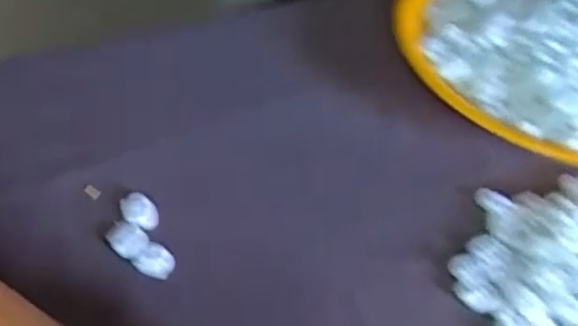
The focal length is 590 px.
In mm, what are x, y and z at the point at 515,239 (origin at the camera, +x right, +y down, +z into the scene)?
(141, 50, 437)

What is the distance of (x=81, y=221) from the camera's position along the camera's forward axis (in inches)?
14.77

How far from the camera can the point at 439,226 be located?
0.432m

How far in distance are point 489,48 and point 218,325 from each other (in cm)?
30.5

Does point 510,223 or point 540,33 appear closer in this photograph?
point 510,223

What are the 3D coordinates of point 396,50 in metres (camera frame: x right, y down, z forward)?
(0.081, -0.091, 0.515)

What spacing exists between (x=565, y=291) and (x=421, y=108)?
0.508 feet

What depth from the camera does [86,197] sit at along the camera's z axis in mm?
388

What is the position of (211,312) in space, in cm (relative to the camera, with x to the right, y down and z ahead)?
(-5.5, 10.1, 40.1)

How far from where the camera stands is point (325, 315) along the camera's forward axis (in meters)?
0.401

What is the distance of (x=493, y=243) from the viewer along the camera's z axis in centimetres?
43.0

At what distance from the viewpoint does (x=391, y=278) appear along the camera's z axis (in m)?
0.408

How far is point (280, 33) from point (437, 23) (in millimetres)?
134

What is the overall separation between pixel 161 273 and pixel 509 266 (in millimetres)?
220

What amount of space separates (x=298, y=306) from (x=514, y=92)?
9.56 inches

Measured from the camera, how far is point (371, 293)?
0.404 metres

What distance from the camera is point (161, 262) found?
367 mm

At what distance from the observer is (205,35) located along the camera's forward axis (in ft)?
1.485

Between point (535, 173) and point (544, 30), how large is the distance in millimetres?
124
